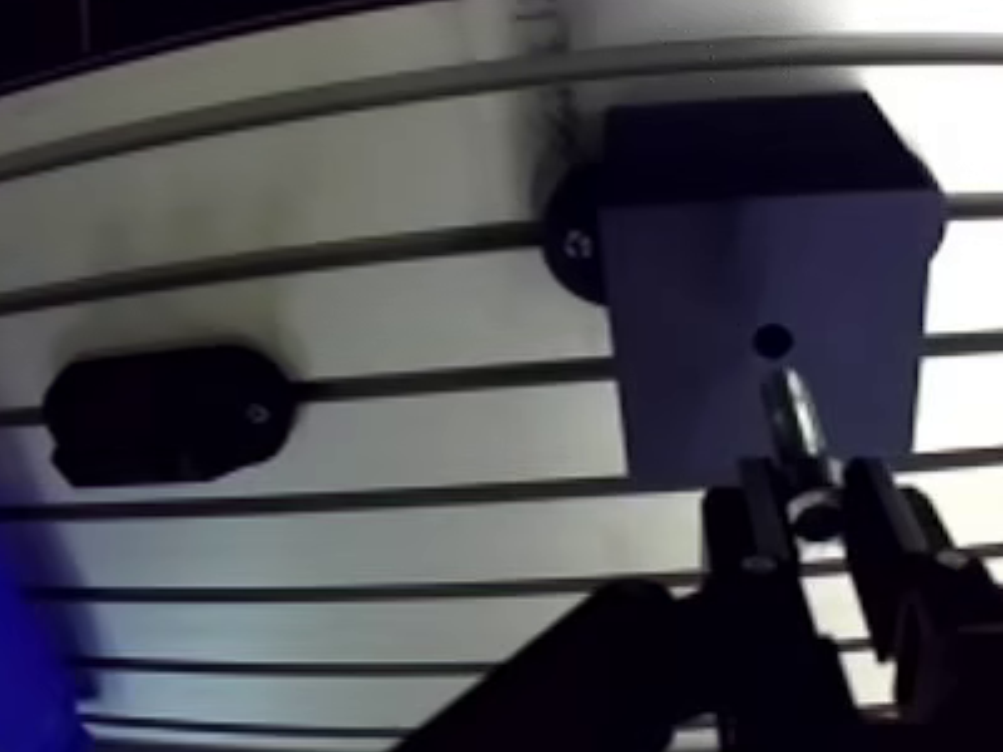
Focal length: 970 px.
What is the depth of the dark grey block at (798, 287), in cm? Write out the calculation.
Actual size: about 7.2 cm
Edges: (610, 299), (923, 280)
Apparent size = sqrt((923 - 610)^2 + (299 - 280)^2) = 314 px
Distance from the camera = focal length * actual size / apparent size = 970 * 7.2 / 314 = 22.2 cm
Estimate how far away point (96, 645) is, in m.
0.404
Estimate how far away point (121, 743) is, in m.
0.456
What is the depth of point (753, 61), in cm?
25.6
